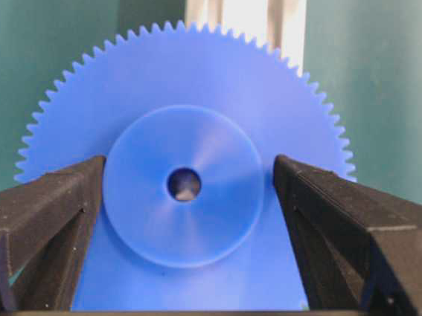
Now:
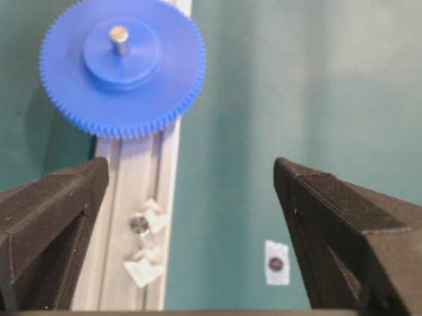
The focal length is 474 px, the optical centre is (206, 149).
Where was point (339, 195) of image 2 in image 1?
on the gripper
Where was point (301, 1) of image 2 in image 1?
out of view
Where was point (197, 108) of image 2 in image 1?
hidden
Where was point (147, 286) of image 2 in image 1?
out of view
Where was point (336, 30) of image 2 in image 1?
out of view
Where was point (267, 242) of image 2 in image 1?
out of view
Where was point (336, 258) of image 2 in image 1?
on the gripper
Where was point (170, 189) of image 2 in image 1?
out of view
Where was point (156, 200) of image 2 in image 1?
out of view
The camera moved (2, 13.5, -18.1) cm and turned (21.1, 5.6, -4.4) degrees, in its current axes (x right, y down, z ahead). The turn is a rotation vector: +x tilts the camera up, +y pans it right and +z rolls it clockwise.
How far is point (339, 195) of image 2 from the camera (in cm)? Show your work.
Same point in image 1: it moves with the camera, so can't triangulate
Depth by eye ~ 12.0 cm
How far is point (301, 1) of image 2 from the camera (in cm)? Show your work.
Same point in image 1: out of view, so can't triangulate
Depth by eye ~ 43.3 cm
